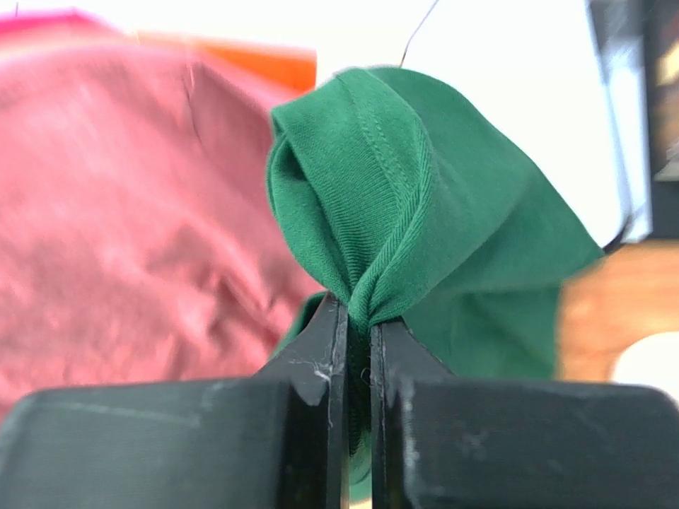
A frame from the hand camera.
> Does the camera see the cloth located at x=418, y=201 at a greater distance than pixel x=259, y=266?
no
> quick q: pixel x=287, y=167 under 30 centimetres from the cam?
yes
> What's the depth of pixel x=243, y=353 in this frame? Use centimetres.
48.7 centimetres
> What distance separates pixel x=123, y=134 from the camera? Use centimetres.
28.6 centimetres
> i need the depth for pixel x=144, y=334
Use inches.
16.3 inches
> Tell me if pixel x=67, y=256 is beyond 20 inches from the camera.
no
